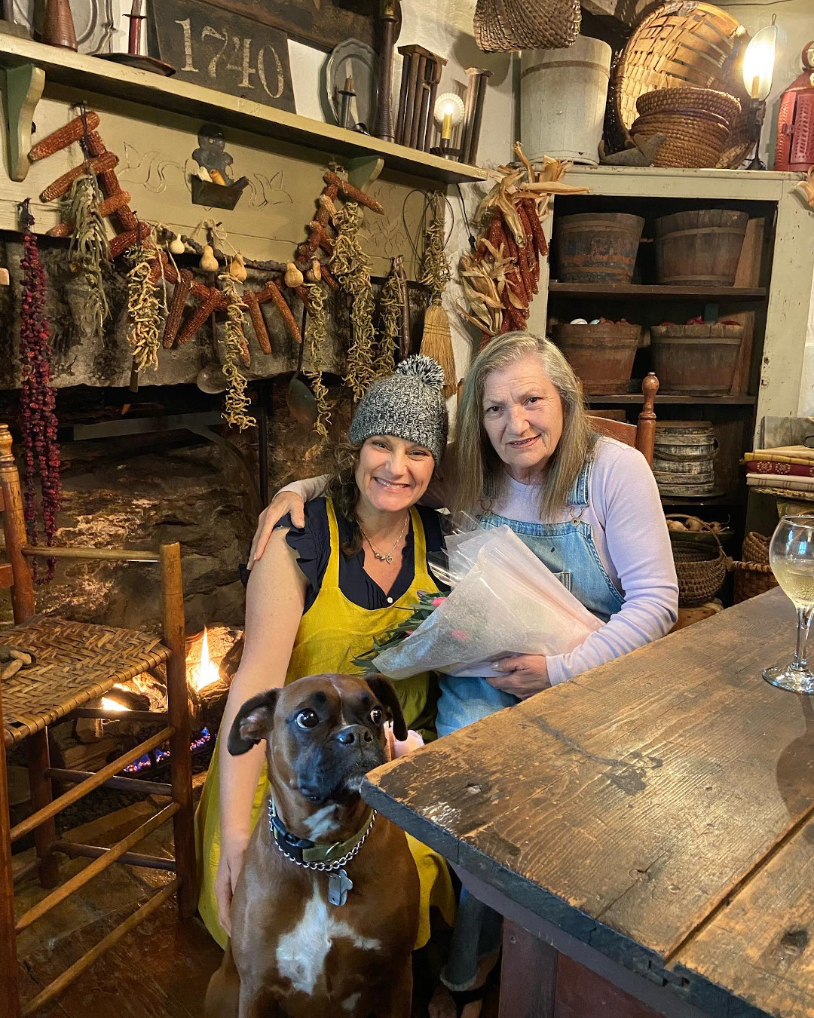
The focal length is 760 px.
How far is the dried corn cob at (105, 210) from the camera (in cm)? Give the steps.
Endpoints: (46, 233), (130, 197)
True size ≈ 21.7 cm
Size in the image = √((130 - 46)² + (233 - 197)²) = 91 px
Distance = focal length · true size / size in the image = 760 · 21.7 / 91 = 181.2 cm
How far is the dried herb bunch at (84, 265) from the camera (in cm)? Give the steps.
Endpoints: (80, 175), (99, 337)
True size ≈ 38.3 cm
Size in the image = √((99 - 80)² + (337 - 175)²) = 163 px
Distance = focal length · true size / size in the image = 760 · 38.3 / 163 = 178.6 cm
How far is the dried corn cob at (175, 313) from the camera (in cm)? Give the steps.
Endpoints: (187, 269), (167, 348)
True size ≈ 21.1 cm
Size in the image = √((187 - 167)² + (348 - 269)²) = 81 px
Distance = focal length · true size / size in the image = 760 · 21.1 / 81 = 198.0 cm
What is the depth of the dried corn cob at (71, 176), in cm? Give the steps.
Endpoints: (39, 196), (116, 156)
True size ≈ 20.2 cm
Size in the image = √((116 - 39)² + (196 - 156)²) = 87 px
Distance = focal length · true size / size in the image = 760 · 20.2 / 87 = 176.5 cm
